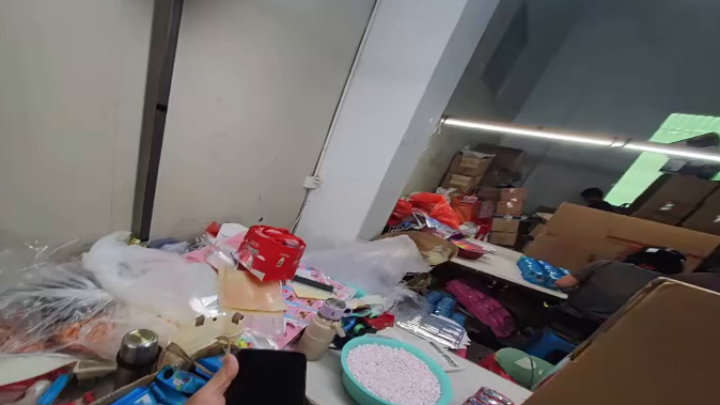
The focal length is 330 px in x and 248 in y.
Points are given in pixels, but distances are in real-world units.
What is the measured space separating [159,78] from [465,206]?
4099mm

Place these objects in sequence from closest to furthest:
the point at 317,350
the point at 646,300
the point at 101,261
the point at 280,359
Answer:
the point at 280,359 < the point at 646,300 < the point at 101,261 < the point at 317,350

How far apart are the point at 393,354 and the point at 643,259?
2.069m

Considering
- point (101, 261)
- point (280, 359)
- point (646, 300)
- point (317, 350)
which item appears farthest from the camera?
point (317, 350)

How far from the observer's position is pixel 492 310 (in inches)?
119.04

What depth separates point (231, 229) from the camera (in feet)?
4.546

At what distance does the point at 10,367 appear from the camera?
0.493m

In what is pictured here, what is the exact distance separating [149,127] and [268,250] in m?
0.623

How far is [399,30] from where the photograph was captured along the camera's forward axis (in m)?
1.657

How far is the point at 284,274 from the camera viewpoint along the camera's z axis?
3.731 ft

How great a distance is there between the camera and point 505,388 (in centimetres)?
113.4

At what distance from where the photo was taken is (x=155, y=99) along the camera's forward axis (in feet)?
2.974

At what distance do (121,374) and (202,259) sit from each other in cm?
60.9

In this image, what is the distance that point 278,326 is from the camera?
934mm

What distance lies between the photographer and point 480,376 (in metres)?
1.146

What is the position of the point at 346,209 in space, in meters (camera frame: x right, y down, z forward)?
(-0.085, 0.055, 1.906)

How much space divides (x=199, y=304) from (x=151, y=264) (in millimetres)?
211

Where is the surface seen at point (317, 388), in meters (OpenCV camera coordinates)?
(-0.108, 0.672, 0.820)

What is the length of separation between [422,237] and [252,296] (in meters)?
1.528

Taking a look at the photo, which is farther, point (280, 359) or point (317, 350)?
point (317, 350)

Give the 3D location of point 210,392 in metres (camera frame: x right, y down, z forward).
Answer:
(-0.138, 0.236, 0.262)

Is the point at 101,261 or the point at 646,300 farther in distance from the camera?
the point at 101,261
